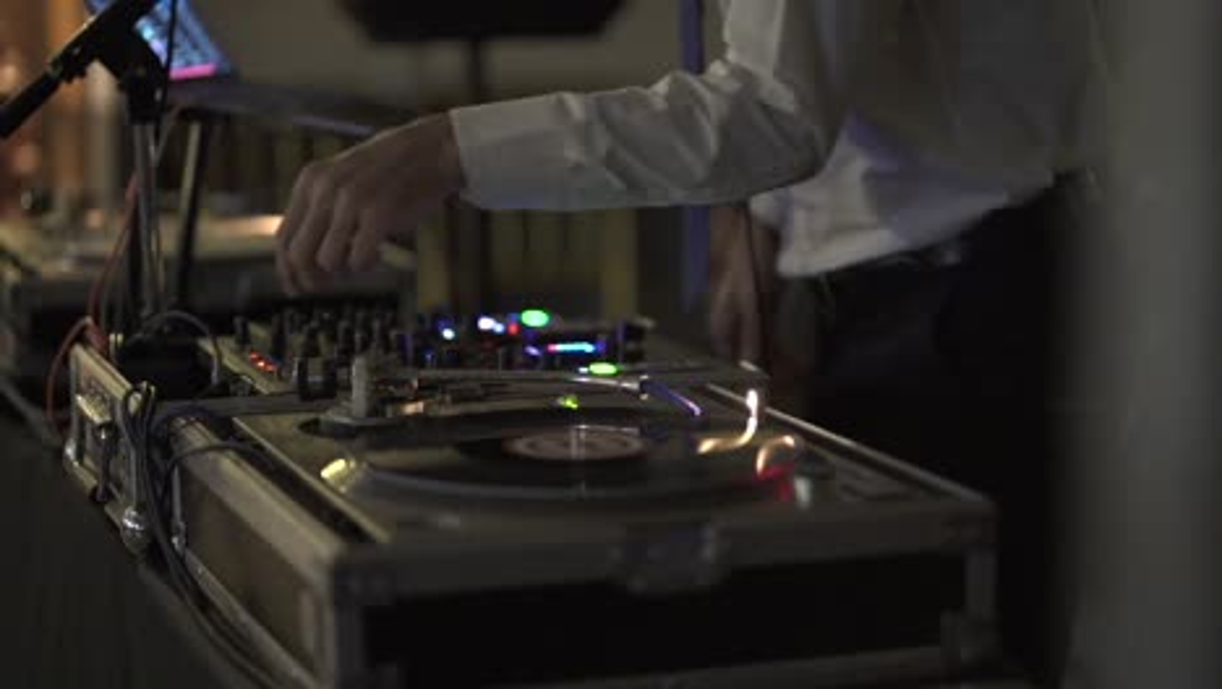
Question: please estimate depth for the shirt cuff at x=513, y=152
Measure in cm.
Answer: 233.1 centimetres.

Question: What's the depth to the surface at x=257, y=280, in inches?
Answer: 134.2 inches.

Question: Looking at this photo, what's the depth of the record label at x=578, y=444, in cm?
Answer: 209.1 centimetres.

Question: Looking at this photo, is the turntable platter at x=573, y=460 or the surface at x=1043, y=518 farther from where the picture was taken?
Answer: The surface at x=1043, y=518.

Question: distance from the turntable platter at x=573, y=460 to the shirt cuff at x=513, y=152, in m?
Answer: 0.380 metres.

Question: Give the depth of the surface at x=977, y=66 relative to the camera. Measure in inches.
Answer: 105.1 inches.

